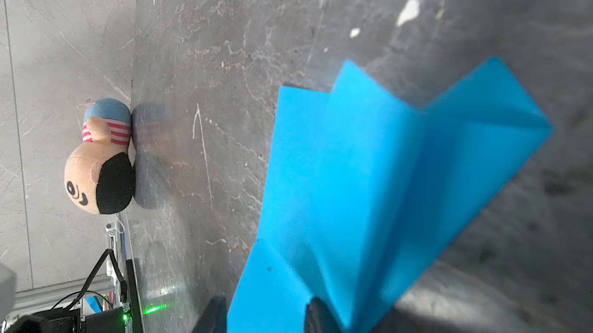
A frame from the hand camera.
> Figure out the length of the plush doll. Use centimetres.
16.8
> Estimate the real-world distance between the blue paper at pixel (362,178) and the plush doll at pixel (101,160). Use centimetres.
44.1
